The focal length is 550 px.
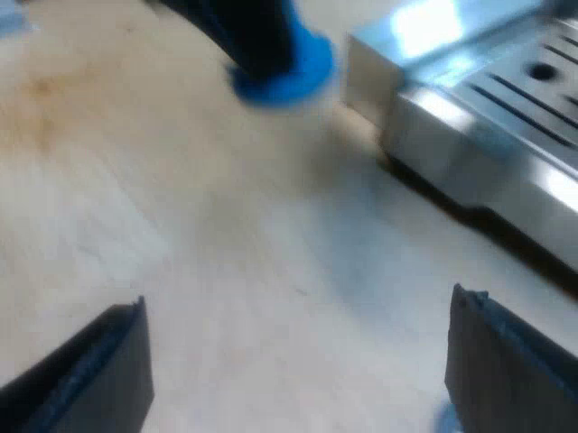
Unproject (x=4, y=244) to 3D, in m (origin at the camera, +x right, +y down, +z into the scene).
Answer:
(-0.157, 0.010, 0.300)

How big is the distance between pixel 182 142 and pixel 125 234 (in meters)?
0.080

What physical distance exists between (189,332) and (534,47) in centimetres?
25.2

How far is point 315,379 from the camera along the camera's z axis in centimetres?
24.9

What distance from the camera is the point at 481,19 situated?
1.155 ft

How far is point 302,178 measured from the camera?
1.093ft

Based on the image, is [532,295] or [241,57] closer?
[241,57]

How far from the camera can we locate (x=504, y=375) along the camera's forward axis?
90 millimetres

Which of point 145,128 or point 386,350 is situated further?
point 145,128

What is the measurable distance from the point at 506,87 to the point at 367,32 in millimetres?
96

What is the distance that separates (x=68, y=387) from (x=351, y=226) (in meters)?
0.238

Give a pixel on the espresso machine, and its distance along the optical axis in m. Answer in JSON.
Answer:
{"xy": [506, 109], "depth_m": 0.289}

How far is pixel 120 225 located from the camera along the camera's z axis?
30.9 cm

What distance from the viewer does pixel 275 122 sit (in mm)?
368

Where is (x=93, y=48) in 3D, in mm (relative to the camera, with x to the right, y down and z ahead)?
(-157, -138, 430)

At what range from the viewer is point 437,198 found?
32.1 cm

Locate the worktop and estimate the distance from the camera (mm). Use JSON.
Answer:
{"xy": [227, 225], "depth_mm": 309}

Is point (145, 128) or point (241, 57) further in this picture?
point (145, 128)

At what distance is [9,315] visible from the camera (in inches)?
10.66
